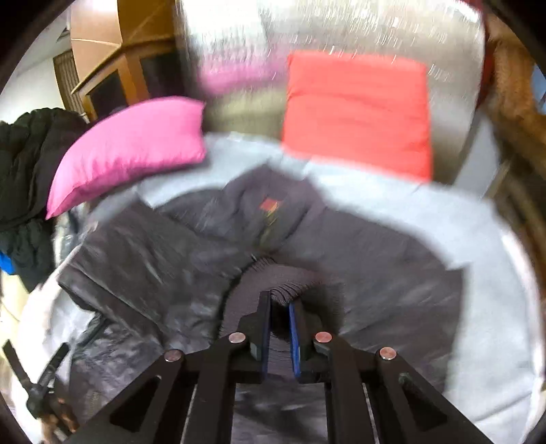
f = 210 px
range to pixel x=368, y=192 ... 0.353 metres.
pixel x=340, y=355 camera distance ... 0.064 metres.
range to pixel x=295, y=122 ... 0.481 metres.
